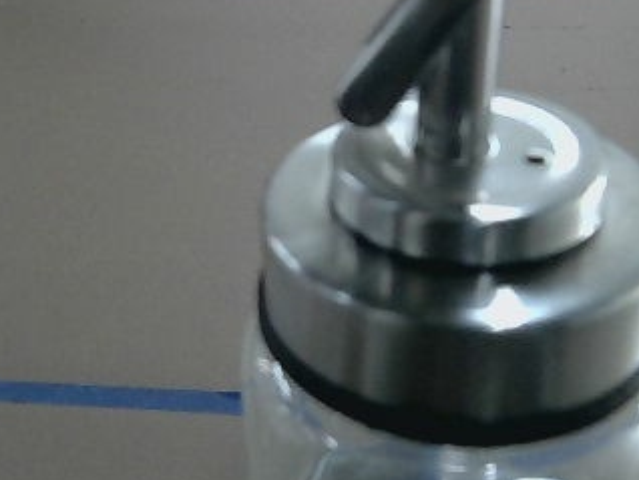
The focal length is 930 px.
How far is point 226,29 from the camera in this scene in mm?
577

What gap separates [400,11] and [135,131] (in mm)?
388

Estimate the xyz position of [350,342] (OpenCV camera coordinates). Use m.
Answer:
(0.004, 0.012, 0.105)

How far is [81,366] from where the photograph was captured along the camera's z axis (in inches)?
13.07

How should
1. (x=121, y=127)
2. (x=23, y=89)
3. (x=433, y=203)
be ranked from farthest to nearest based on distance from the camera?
1. (x=23, y=89)
2. (x=121, y=127)
3. (x=433, y=203)

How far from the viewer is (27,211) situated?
41.4 cm

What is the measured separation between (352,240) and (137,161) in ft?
1.16

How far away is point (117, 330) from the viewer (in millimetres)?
348

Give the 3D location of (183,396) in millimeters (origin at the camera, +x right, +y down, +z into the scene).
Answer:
(-47, 54, 320)

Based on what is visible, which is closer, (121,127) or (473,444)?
(473,444)

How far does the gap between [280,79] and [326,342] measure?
427mm

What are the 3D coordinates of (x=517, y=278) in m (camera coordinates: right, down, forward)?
(0.022, 0.004, 0.104)

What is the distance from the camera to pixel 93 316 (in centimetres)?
35.5

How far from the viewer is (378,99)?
10.5cm

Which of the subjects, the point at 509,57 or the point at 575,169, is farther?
the point at 509,57

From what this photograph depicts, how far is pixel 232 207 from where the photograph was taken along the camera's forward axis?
41.6 cm

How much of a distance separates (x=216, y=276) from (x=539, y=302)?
0.921 ft

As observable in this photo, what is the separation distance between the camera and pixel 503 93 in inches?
19.86

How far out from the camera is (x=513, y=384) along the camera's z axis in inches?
4.06

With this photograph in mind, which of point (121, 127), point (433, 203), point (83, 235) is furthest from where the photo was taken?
point (121, 127)

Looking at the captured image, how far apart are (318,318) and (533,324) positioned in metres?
0.02

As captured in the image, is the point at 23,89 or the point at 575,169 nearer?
the point at 575,169

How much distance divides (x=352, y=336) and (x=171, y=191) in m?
0.33
